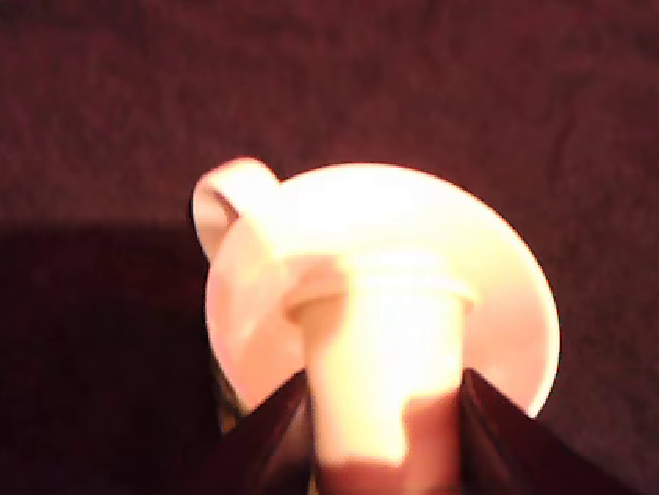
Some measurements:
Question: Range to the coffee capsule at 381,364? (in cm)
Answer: 10.8 cm.

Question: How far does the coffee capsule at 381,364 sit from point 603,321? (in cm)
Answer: Roughly 17.8 cm.

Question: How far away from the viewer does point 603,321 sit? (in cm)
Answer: It's roughly 25.9 cm from the lens.

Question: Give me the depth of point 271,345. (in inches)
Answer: Roughly 6.8 in from the viewpoint.

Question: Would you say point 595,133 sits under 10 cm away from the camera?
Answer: no

